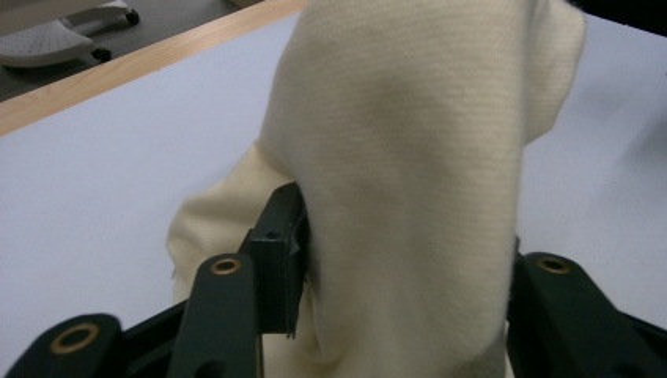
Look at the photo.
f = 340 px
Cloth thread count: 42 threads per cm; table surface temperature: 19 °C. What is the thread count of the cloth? 42 threads per cm
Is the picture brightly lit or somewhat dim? The picture is somewhat dim.
Measured from the camera, is the spot at pixel (66, 41) farther than the fabric at (409, 181)? Yep
How far is the fabric at (409, 181) away from the spot at pixel (24, 137)? A rough figure will do. Reply in plain English. I'd say 339 millimetres.
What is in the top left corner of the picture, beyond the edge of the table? It is part of a light-coloured piece of furniture with dark casters, on a grey floor.
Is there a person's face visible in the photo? No, there is no face visible in the photo.
